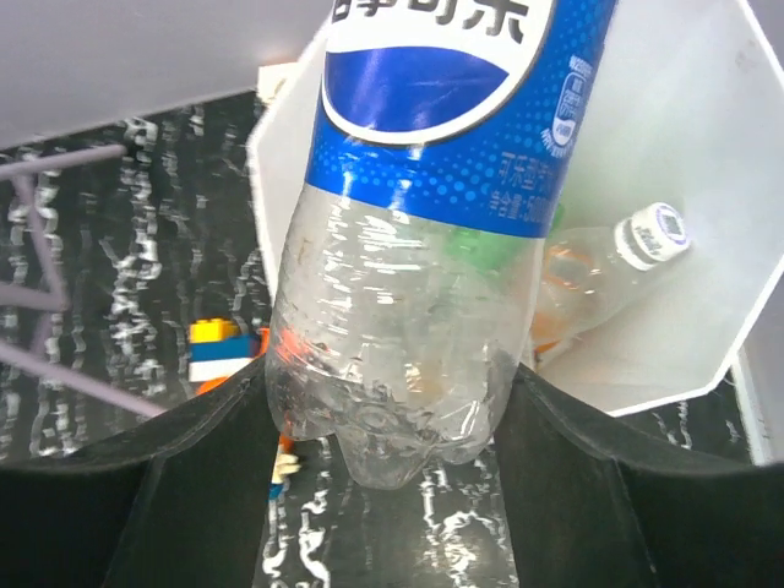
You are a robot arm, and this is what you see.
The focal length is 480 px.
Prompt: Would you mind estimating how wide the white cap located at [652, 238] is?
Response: 0.036 m

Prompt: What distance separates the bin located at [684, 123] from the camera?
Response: 0.235 m

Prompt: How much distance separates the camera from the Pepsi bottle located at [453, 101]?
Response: 0.088 m

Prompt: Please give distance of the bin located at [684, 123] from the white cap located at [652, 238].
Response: 0.058 m

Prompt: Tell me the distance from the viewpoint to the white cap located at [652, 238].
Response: 0.249 m

